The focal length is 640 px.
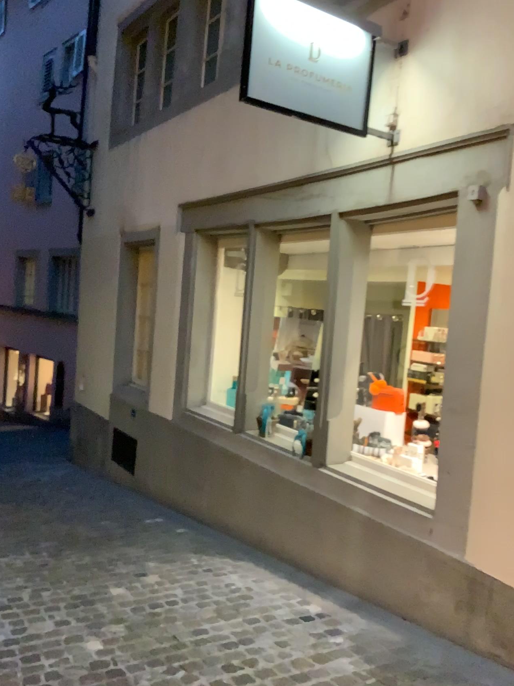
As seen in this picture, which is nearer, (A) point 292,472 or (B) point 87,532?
(A) point 292,472

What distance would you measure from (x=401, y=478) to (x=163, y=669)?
1775 millimetres

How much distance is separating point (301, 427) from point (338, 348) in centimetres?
66

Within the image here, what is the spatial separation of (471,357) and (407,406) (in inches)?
68.4

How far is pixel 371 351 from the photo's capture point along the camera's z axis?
14.2ft

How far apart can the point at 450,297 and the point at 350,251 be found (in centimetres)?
101

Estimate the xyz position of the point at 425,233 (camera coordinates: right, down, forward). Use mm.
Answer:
(995, -645, 3784)

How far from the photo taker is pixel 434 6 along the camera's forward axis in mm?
3442

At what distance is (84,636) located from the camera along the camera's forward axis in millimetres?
3135

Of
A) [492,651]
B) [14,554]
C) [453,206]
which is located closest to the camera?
[492,651]

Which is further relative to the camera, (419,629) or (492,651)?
(419,629)

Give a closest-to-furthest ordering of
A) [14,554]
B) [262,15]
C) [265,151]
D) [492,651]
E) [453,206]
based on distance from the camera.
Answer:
1. [492,651]
2. [262,15]
3. [453,206]
4. [14,554]
5. [265,151]

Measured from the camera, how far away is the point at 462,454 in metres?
3.20

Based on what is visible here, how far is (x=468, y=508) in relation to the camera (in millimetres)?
3138

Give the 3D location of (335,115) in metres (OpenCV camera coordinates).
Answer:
(0.42, -1.22, 3.44)

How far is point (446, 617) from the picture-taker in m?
3.19

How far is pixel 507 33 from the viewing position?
9.90ft

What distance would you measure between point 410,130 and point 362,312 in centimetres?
121

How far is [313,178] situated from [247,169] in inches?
31.2

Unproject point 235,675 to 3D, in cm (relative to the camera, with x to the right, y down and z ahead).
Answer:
(-9, 143, 277)

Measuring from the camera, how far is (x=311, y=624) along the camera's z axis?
3319 millimetres

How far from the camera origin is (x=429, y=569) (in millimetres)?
3326

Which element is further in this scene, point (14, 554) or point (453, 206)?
point (14, 554)
